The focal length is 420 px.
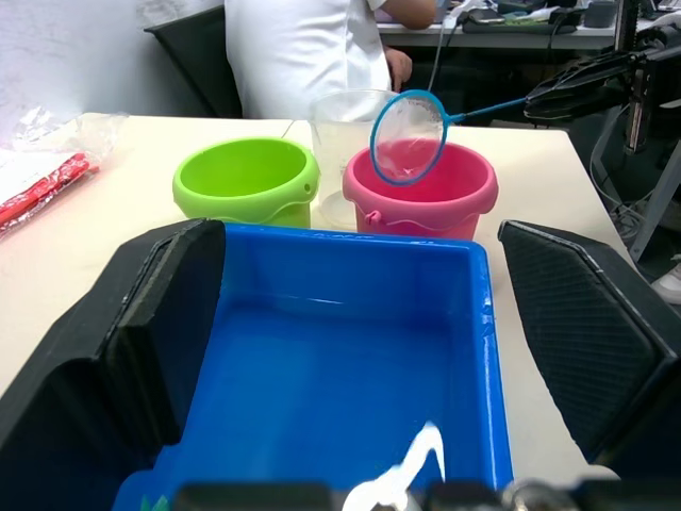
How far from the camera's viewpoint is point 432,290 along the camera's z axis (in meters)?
0.268

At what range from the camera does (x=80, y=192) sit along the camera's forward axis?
1.665ft

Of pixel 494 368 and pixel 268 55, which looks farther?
pixel 268 55

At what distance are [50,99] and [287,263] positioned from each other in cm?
58.6

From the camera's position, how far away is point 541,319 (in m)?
0.080

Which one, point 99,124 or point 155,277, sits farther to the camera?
point 99,124

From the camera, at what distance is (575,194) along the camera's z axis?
409 mm

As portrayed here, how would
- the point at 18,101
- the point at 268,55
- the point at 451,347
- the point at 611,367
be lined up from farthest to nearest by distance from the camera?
the point at 268,55, the point at 18,101, the point at 451,347, the point at 611,367

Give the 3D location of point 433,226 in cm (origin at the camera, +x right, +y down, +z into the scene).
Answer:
(6.4, -1.6, 26.6)

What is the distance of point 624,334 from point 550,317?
0.060 ft

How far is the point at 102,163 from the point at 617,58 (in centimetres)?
58.7

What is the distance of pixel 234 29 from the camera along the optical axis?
822 mm

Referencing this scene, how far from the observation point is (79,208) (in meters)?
0.477

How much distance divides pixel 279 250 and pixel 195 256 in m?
0.205

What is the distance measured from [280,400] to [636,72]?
297 millimetres

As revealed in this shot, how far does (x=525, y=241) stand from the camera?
8.7 cm

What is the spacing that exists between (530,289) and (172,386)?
71 mm

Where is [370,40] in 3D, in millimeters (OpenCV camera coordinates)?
(75, -438, 850)

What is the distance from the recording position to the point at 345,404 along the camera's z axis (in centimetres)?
23.7

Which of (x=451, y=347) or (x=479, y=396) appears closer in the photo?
(x=479, y=396)

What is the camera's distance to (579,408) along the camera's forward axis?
6.8cm

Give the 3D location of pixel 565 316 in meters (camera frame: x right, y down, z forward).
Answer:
(0.041, 0.012, 0.072)

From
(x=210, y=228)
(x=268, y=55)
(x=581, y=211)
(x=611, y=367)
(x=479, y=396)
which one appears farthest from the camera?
(x=268, y=55)
